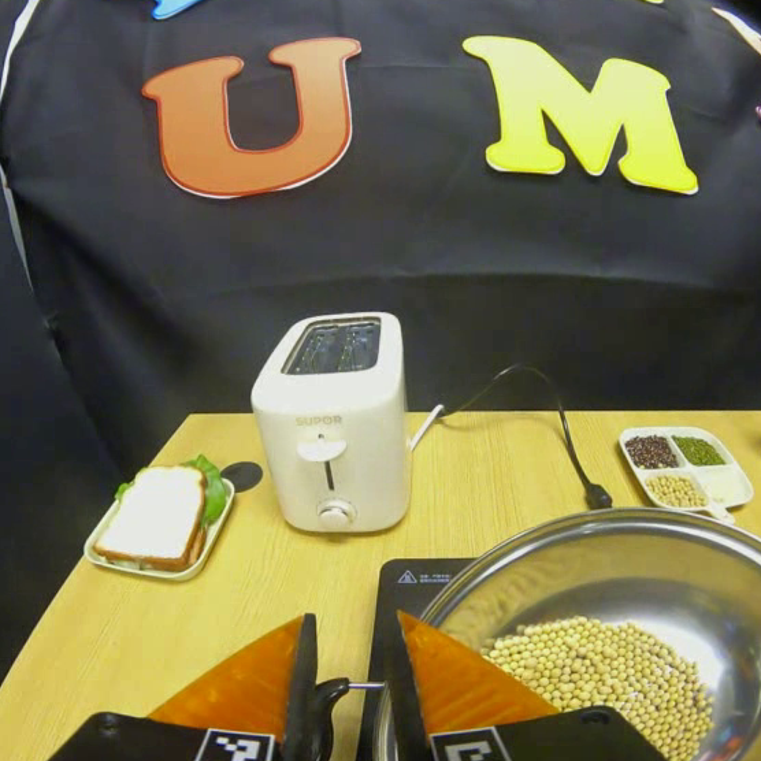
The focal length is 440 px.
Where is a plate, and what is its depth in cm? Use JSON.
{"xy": [167, 575], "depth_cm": 32.9}
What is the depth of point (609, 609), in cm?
20.6
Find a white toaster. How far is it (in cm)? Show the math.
Position in the image: (333, 422)
Endpoints: (259, 429), (405, 420)
Size in the image = √((405 - 259)² + (429 - 420)²) = 146 px
Physical size ≈ 11.3 cm
Depth = focal length · physical size / size in the image = 440 · 11.3 / 146 = 34.1 cm
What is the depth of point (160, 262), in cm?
52.6
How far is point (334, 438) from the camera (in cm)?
32.7
